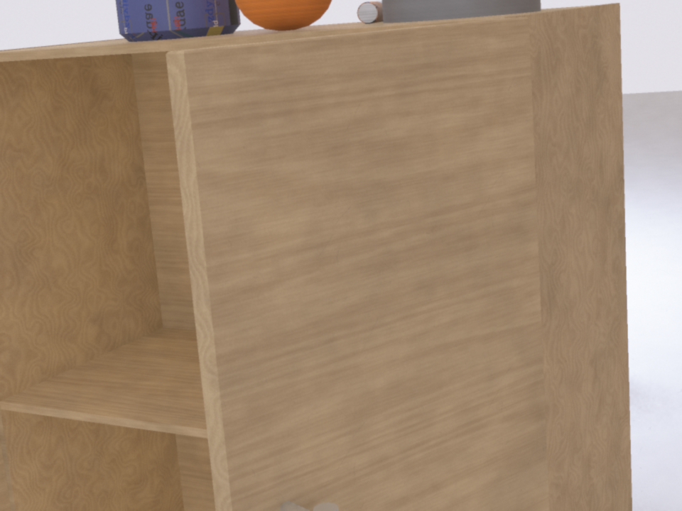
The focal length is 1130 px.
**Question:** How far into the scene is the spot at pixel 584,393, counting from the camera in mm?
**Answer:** Roughly 730 mm from the viewpoint.

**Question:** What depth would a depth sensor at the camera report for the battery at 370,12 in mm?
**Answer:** It's roughly 746 mm from the lens.

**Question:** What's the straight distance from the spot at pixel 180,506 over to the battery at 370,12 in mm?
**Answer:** Estimated: 533 mm.

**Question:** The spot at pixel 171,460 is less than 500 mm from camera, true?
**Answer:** No

